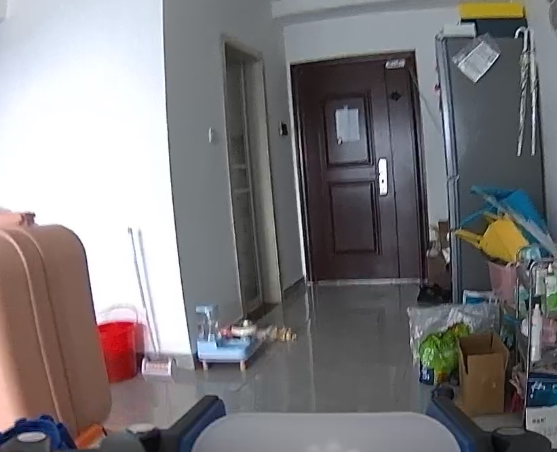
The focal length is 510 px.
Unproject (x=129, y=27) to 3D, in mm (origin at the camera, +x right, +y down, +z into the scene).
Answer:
(-882, -1173, 2712)

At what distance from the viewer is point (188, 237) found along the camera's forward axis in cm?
290.4

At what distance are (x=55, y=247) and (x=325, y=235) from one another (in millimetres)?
4372

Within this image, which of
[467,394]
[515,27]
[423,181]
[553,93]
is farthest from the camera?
[423,181]

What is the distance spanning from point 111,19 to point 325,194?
2635 millimetres

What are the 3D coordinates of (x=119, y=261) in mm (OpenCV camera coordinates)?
(-942, 196, 2891)

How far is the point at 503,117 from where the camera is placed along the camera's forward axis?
2.58 meters

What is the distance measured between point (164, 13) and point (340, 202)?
2575 mm

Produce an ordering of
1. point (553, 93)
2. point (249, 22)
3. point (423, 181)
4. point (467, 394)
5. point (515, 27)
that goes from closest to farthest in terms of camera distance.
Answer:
point (467, 394) < point (553, 93) < point (515, 27) < point (249, 22) < point (423, 181)

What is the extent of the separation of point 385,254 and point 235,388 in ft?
8.04

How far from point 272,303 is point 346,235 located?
1063 millimetres

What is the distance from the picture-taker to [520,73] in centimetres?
250.3

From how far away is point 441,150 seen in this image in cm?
434.2

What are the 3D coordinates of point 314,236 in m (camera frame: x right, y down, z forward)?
(0.340, 0.096, 4.804)

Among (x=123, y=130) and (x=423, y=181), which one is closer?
(x=123, y=130)

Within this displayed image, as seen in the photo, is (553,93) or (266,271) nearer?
(553,93)

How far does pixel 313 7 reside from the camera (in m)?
4.28

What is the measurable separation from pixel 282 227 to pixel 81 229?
1.87 metres

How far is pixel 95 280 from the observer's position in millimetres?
2962

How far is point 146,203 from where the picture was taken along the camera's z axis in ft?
9.15

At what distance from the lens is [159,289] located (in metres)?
2.83

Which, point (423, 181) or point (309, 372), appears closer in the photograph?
point (309, 372)

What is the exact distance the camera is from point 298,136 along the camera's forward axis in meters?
4.76
